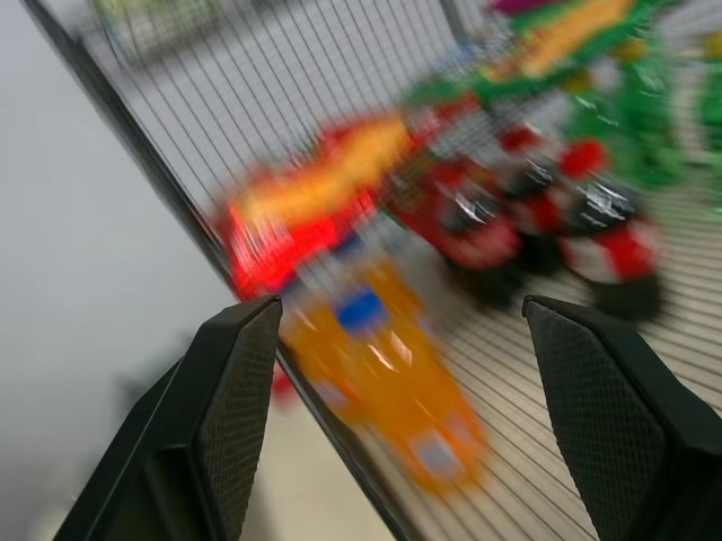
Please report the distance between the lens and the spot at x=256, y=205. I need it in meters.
0.232 meters

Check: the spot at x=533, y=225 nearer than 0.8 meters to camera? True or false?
true

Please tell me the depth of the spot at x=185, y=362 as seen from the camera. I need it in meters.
0.070 meters

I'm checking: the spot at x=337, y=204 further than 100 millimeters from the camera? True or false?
true

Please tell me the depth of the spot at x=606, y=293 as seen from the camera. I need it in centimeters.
32.3 centimeters

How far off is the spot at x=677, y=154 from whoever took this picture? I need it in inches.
16.4 inches

